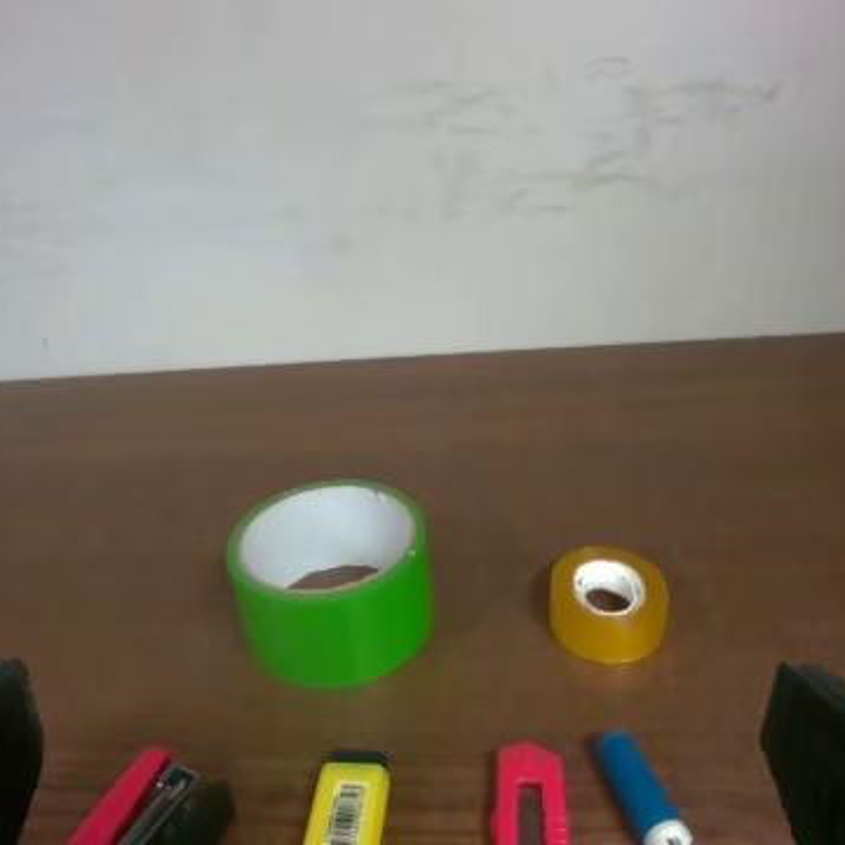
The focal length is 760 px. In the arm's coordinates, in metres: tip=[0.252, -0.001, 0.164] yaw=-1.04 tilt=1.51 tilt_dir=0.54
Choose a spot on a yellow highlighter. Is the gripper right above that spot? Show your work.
Yellow highlighter: at (350, 787)
Where the gripper would land: below the picture
Gap right in the picture ≈ -0.037 m
Gap up in the picture ≈ 0.107 m
Picture right, in the arm's axes = (cos(yaw), sin(yaw)) = (cos(-1.04), sin(-1.04)) = (0.506, -0.862)
Picture up, in the arm's axes = (-sin(yaw), cos(yaw)) = (0.862, 0.506)
Move = gap right · picture right + gap up · picture up = -0.037 · (0.506, -0.862) + 0.107 · (0.862, 0.506) = (0.074, 0.086) m
New position = tip + move = (0.252, -0.001) + (0.074, 0.086) = (0.326, 0.085) m
Distance to move = √(0.074² + 0.086²) = 0.113 m
Lined up (within 0.02 m)? 0.113 ≥ 0.02, so no
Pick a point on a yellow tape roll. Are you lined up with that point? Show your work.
Yellow tape roll: at (616, 634)
Where the gripper would land: below the picture
Gap right in the picture ≈ 0.071 m
Gap up in the picture ≈ 0.175 m
Picture right, in the arm's axes = (cos(yaw), sin(yaw)) = (cos(-1.04), sin(-1.04)) = (0.506, -0.862)
Picture up, in the arm's axes = (-sin(yaw), cos(yaw)) = (0.862, 0.506)
Move = gap right · picture right + gap up · picture up = 0.071 · (0.506, -0.862) + 0.175 · (0.862, 0.506) = (0.187, 0.027) m
New position = tip + move = (0.252, -0.001) + (0.187, 0.027) = (0.439, 0.026) m
Distance to move = √(0.187² + 0.027²) = 0.189 m
Lined up (within 0.02 m)? 0.189 ≥ 0.02, so no
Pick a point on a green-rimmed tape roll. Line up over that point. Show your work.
Green-rimmed tape roll: at (334, 634)
Where the gripper would land: below the picture
Gap right in the picture ≈ -0.046 m
Gap up in the picture ≈ 0.167 m
Picture right, in the arm's axes = (cos(yaw), sin(yaw)) = (cos(-1.04), sin(-1.04)) = (0.506, -0.862)
Picture up, in the arm's axes = (-sin(yaw), cos(yaw)) = (0.862, 0.506)
Move = gap right · picture right + gap up · picture up = -0.046 · (0.506, -0.862) + 0.167 · (0.862, 0.506) = (0.121, 0.124) m
New position = tip + move = (0.252, -0.001) + (0.121, 0.124) = (0.373, 0.123) m
Distance to move = √(0.121² + 0.124²) = 0.173 m
Lined up already (within 0.02 m)? 0.173 ≥ 0.02, so no
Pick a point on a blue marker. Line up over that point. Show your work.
Blue marker: at (632, 782)
Where the gripper would land: below the picture
Gap right in the picture ≈ 0.062 m
Gap up in the picture ≈ 0.106 m
Picture right, in the arm's axes = (cos(yaw), sin(yaw)) = (cos(-1.04), sin(-1.04)) = (0.506, -0.862)
Picture up, in the arm's axes = (-sin(yaw), cos(yaw)) = (0.862, 0.506)
Move = gap right · picture right + gap up · picture up = 0.062 · (0.506, -0.862) + 0.106 · (0.862, 0.506) = (0.123, 0.000) m
New position = tip + move = (0.252, -0.001) + (0.123, 0.000) = (0.375, -0.001) m
Distance to move = √(0.123² + 0.000²) = 0.123 m
Lined up already (within 0.02 m)? 0.123 ≥ 0.02, so no
